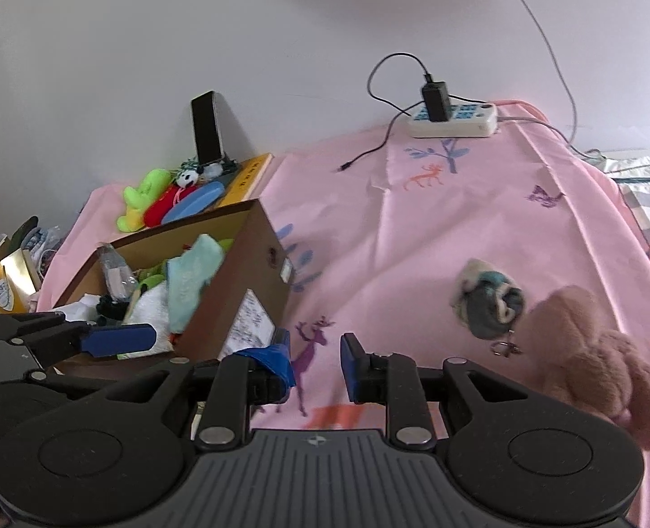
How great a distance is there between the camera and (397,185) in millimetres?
479

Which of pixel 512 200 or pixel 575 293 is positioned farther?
pixel 512 200

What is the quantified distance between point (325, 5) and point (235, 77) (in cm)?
25.2

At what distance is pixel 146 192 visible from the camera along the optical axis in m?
0.73

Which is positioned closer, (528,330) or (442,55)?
(528,330)

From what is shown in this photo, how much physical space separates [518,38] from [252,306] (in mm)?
690

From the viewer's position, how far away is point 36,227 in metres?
0.83

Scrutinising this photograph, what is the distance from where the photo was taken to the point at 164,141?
0.76 metres

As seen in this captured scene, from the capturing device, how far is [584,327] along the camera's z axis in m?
0.18

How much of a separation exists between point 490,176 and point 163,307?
1.457 feet

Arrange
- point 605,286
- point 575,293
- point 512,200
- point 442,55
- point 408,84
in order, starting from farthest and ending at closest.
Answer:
point 408,84 > point 442,55 > point 512,200 > point 605,286 > point 575,293

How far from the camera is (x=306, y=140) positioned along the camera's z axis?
0.72m

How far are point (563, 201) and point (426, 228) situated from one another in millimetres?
184

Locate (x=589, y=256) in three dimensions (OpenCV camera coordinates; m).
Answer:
(0.273, -0.006, 0.267)

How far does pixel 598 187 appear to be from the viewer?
0.33 m

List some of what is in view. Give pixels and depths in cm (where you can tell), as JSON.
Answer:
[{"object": "power strip", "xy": [454, 118], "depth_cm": 52.3}, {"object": "phone", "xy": [207, 127], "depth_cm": 67.5}, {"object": "pink plush bear", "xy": [598, 359]}, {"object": "brown cardboard box", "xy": [247, 260], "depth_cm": 31.8}]

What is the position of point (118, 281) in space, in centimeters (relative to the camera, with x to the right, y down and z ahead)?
(-29.9, 2.7, 42.0)

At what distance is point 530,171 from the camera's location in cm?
39.8
